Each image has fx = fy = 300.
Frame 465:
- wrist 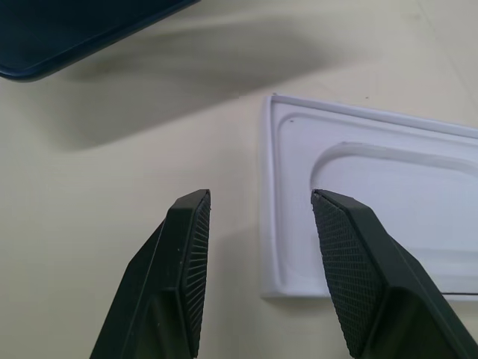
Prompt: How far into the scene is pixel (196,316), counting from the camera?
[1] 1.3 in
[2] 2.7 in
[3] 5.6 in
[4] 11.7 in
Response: [2]

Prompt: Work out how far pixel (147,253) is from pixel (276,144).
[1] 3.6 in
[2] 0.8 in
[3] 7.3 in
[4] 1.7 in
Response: [1]

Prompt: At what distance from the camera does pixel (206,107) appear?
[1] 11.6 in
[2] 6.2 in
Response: [2]

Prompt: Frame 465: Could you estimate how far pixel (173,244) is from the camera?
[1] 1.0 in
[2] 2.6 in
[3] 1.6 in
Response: [2]

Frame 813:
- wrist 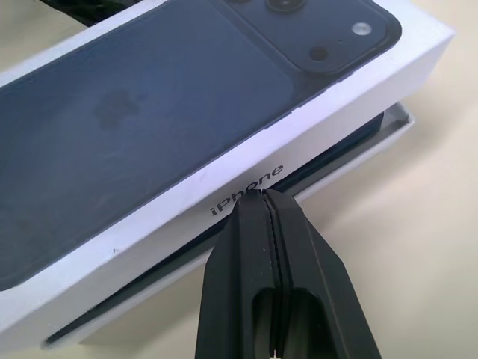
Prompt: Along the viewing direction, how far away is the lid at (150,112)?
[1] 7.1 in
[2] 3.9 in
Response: [2]

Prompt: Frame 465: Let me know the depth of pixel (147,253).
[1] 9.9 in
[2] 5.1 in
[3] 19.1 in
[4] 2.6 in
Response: [4]

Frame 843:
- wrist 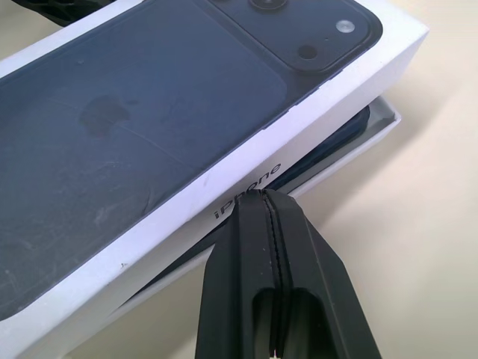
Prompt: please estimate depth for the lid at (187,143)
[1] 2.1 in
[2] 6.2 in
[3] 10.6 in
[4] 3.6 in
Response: [4]

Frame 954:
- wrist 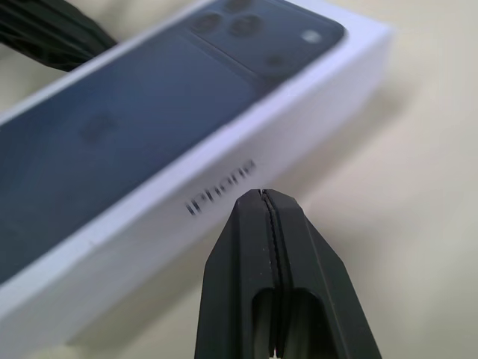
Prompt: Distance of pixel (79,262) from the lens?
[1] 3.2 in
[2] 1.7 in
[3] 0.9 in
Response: [1]

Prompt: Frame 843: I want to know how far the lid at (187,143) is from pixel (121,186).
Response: 0.9 in

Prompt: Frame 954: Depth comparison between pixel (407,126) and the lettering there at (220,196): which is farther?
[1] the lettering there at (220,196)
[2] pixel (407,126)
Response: [2]

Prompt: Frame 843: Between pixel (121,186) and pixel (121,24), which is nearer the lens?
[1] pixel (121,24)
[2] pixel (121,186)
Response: [2]

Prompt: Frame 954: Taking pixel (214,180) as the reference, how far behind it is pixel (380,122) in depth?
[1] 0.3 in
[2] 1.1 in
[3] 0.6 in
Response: [2]

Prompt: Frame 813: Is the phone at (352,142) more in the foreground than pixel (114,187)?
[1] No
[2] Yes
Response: [1]

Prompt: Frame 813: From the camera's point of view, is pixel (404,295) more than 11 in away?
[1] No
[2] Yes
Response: [1]

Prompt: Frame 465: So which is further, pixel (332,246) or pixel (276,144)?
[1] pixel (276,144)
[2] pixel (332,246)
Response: [1]

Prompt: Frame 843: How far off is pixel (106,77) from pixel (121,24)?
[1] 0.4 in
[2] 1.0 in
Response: [2]

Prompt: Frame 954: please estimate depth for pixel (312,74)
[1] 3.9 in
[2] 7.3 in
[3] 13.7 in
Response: [1]

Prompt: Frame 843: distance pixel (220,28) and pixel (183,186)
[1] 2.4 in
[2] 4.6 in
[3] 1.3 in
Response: [1]

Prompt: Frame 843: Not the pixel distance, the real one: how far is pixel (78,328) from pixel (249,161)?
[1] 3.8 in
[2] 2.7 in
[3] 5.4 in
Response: [2]

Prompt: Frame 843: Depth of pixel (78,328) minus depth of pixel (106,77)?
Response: -0.8 in

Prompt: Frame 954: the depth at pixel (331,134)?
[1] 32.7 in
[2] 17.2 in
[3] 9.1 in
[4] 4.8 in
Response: [4]

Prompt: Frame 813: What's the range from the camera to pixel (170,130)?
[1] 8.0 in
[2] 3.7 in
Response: [2]

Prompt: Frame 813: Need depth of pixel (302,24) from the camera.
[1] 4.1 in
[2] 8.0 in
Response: [1]

